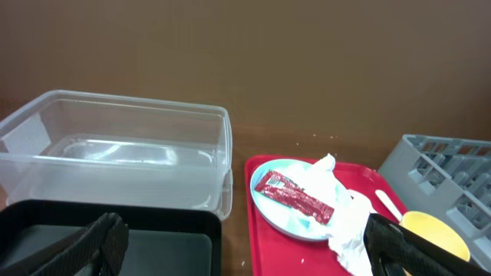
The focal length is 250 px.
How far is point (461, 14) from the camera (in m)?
0.536
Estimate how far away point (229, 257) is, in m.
0.338
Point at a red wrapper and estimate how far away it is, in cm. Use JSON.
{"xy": [277, 187], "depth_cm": 43.6}
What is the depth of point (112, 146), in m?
0.479
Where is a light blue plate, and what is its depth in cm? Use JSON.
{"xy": [275, 211], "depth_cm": 41.4}
